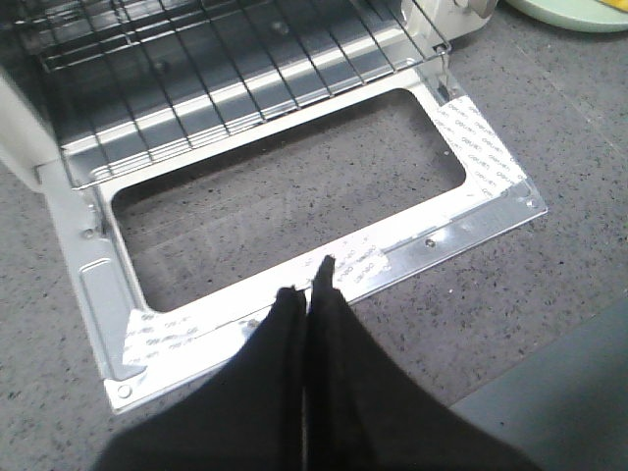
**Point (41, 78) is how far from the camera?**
32.0 centimeters

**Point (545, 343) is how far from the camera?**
30.5 centimeters

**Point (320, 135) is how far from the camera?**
37.2 centimeters

